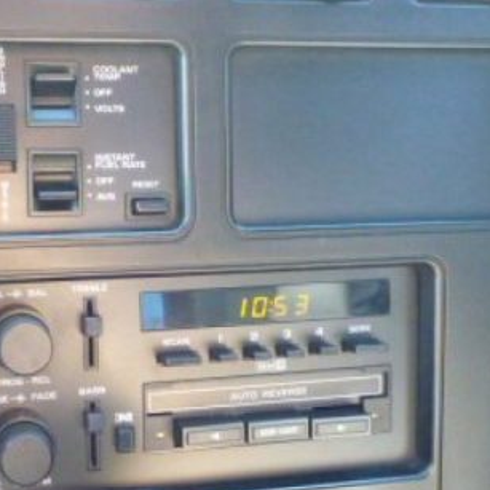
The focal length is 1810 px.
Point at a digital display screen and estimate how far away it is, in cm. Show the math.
Position in the image: (264, 305)
Edges: (142, 312), (388, 296)
Size in the image = sqrt((388 - 142)^2 + (312 - 296)^2) = 247 px
Real size: about 11.1 cm
Distance from the camera = focal length * real size / size in the image = 1810 * 11.1 / 247 = 81.3 cm
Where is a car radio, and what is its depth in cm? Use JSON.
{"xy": [185, 382], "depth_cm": 80.8}
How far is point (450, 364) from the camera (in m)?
0.836
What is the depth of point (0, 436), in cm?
77.9
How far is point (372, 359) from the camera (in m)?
0.833
